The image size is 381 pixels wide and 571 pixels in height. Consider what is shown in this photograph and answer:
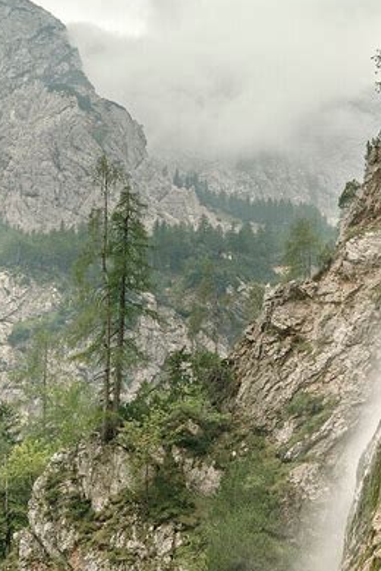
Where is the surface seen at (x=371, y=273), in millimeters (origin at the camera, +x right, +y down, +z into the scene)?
(8196, -521, 27236)

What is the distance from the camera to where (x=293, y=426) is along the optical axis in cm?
2367

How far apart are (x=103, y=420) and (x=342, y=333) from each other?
1114 centimetres

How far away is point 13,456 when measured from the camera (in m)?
34.1

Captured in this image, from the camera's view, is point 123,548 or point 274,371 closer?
point 123,548

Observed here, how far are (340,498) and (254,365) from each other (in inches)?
391

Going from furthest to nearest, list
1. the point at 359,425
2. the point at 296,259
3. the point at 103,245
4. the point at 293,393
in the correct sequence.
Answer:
the point at 296,259 → the point at 103,245 → the point at 293,393 → the point at 359,425

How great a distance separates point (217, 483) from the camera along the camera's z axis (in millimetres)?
23035

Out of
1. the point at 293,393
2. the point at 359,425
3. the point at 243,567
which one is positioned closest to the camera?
the point at 243,567

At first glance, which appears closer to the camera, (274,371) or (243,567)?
(243,567)

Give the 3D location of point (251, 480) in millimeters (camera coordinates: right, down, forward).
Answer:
(2133, 6879, 20641)

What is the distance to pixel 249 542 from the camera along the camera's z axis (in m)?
17.8

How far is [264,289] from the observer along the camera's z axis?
208 feet

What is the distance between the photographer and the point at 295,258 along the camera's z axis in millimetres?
53736

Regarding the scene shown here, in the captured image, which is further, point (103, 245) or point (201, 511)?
point (103, 245)

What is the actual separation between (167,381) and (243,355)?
4.01 metres

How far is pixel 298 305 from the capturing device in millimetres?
28881

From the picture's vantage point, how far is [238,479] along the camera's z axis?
69.2ft

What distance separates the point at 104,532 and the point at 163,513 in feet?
9.08

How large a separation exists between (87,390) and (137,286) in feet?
57.6

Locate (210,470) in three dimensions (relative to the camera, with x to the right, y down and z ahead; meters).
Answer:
(0.79, 7.42, 23.57)

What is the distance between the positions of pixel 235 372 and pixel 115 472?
25.2 ft

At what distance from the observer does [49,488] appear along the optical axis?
26672 mm
